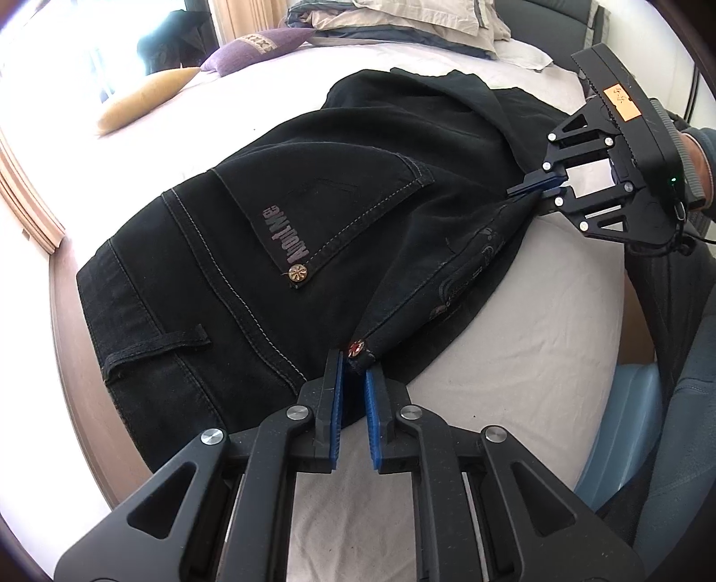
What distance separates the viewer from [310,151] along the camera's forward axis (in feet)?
0.64

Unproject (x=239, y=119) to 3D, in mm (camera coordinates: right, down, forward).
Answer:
(-198, -302, 393)

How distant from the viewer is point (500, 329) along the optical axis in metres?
0.17

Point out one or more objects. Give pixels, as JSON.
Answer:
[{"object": "pale blue bin", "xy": [627, 425]}, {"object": "yellow cushion", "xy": [143, 96]}, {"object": "purple cushion", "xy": [254, 46]}]

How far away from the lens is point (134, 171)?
35.1 cm

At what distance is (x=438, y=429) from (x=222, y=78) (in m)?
1.14

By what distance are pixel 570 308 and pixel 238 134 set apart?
0.47 meters

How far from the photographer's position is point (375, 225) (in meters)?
0.19

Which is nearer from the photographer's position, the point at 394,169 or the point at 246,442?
the point at 246,442

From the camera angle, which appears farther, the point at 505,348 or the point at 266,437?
the point at 505,348

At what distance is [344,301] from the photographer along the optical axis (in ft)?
0.54

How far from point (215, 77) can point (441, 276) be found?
46.54 inches

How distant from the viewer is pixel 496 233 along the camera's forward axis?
0.19m

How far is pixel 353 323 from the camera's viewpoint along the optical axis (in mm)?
159

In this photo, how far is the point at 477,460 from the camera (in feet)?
0.20

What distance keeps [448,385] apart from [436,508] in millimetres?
120

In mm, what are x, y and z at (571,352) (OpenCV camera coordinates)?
(165, 47, 154)

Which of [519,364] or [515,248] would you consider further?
[515,248]
